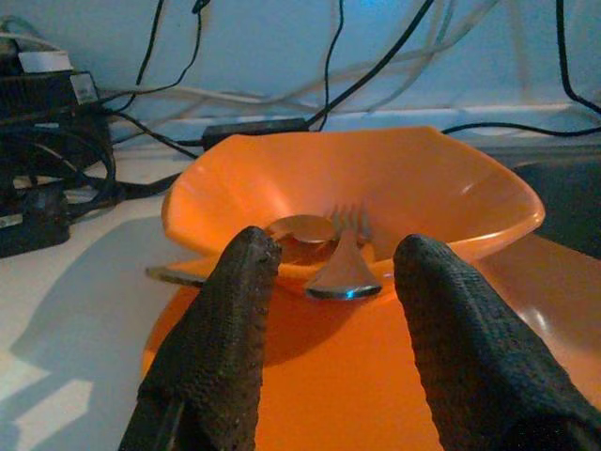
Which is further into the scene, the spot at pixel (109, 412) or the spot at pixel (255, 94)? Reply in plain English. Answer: That would be the spot at pixel (255, 94).
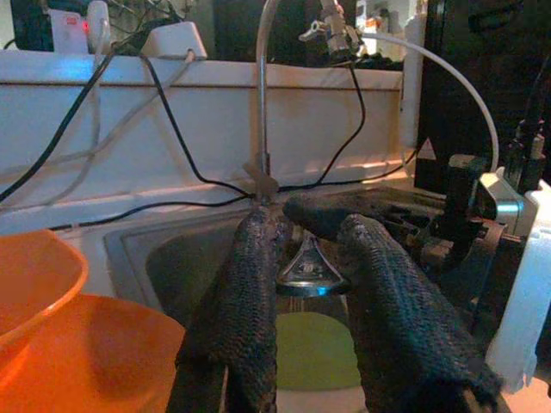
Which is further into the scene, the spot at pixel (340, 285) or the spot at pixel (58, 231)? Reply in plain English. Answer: That would be the spot at pixel (58, 231).
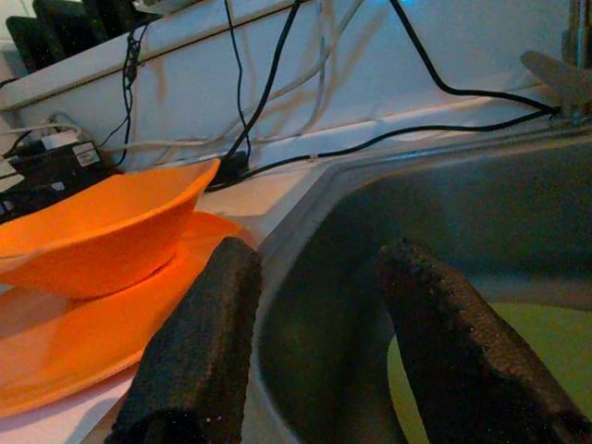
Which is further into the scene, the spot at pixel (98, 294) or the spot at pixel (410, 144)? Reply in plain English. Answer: That would be the spot at pixel (410, 144).
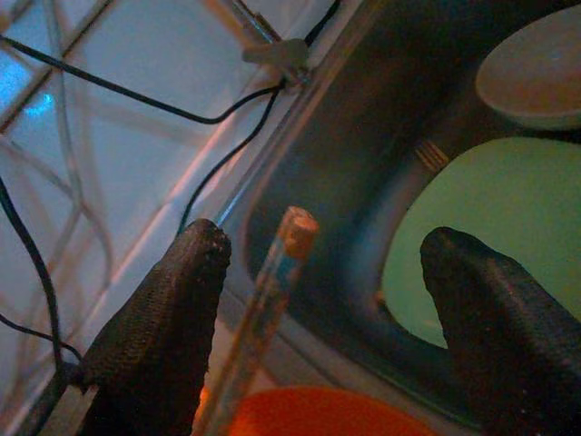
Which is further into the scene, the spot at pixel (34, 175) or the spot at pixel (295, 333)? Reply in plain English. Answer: That would be the spot at pixel (34, 175).
